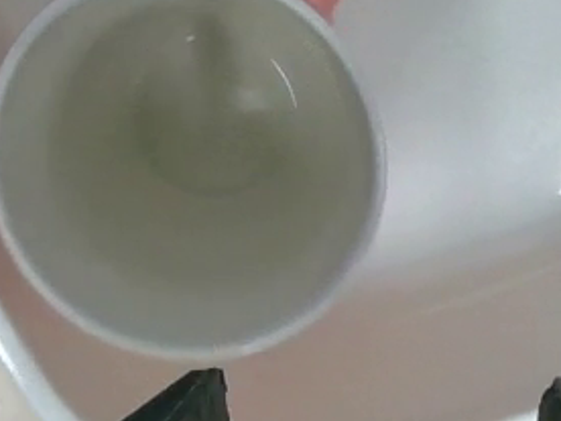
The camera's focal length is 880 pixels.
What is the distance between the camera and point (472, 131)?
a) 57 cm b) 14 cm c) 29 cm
c)
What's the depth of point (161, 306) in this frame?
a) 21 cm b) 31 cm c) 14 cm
a)
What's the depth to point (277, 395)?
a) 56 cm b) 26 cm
b)
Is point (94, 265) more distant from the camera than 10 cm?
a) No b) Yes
b)
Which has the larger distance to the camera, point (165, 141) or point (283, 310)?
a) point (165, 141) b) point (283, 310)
a)
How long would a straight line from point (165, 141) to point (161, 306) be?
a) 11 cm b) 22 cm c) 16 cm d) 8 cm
d)
